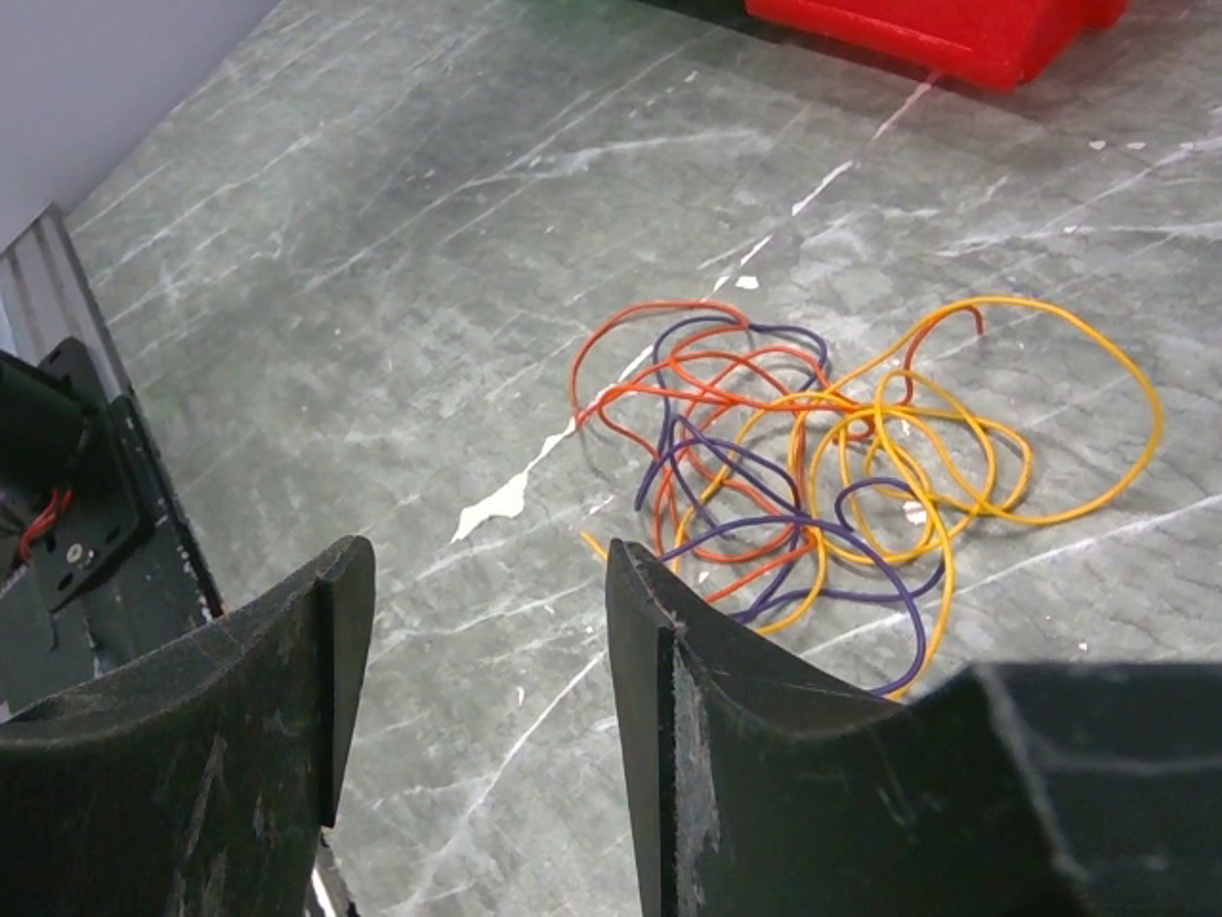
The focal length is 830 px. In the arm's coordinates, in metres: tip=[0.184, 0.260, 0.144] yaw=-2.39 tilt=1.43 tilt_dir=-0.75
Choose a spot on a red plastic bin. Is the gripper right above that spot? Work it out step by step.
Red plastic bin: at (991, 62)
Spot straight below the gripper: (702, 722)
Error right in the image: about 0.133 m
Error up in the image: about 0.193 m
Image right, in the arm's axes = (cos(yaw), sin(yaw)) = (cos(-2.39), sin(-2.39)) = (-0.731, -0.683)
Image up, in the arm's axes = (-sin(yaw), cos(yaw)) = (0.683, -0.731)
Move = error right * image right + error up * image up = 0.133 * (-0.731, -0.683) + 0.193 * (0.683, -0.731) = (0.035, -0.232) m
New position = tip + move = (0.184, 0.260) + (0.035, -0.232) = (0.219, 0.028) m
Distance to move = sqrt(0.035^2 + (-0.232)^2) = 0.235 m
Lined up (within 0.02 m)? 0.235 >= 0.02, so no
